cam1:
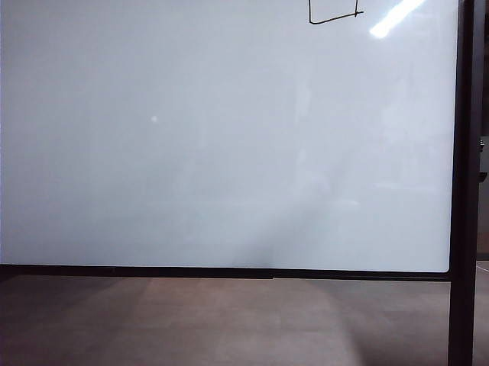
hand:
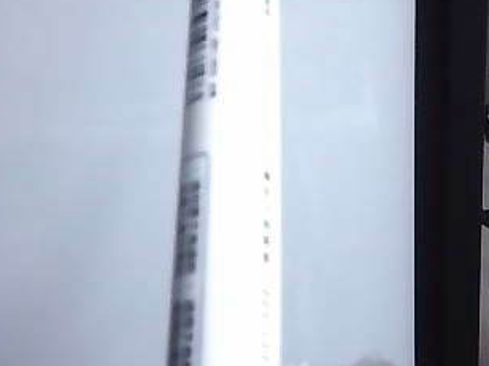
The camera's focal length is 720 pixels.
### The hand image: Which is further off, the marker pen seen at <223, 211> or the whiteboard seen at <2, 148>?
the whiteboard

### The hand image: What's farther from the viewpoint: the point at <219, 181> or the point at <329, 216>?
the point at <329, 216>

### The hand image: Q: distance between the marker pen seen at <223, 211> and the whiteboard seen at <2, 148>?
14.9 inches

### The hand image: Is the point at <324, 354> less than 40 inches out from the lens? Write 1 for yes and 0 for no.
1

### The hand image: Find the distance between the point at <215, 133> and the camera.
3.9 inches

